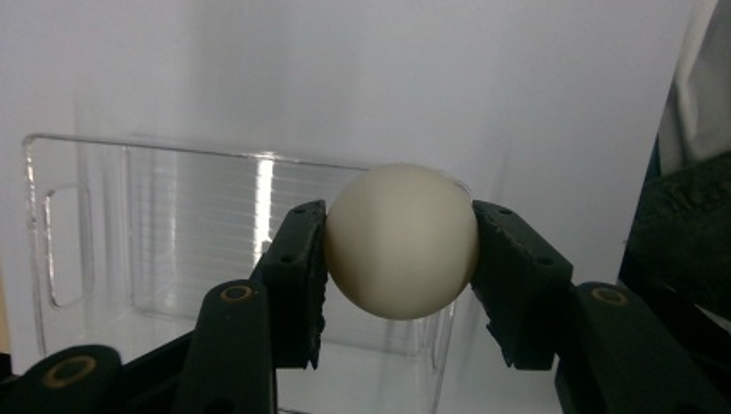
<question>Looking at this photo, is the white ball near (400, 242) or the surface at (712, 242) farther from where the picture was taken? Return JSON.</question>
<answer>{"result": "surface at (712, 242)"}</answer>
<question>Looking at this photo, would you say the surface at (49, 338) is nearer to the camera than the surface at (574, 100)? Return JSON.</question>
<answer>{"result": false}</answer>
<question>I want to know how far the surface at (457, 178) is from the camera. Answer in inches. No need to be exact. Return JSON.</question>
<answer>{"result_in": 11}</answer>
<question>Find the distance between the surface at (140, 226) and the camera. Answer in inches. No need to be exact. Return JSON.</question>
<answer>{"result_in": 12}</answer>
